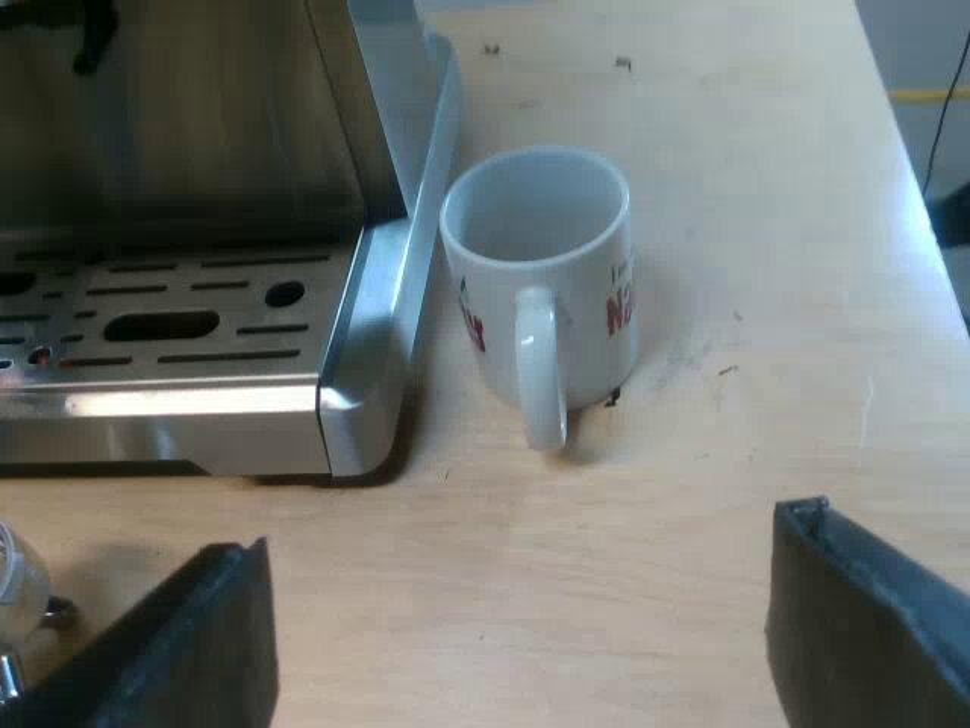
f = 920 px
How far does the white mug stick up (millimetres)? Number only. 94
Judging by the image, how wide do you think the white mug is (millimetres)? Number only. 75
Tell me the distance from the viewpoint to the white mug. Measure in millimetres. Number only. 450
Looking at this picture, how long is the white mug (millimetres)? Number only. 138
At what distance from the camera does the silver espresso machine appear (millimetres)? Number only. 482
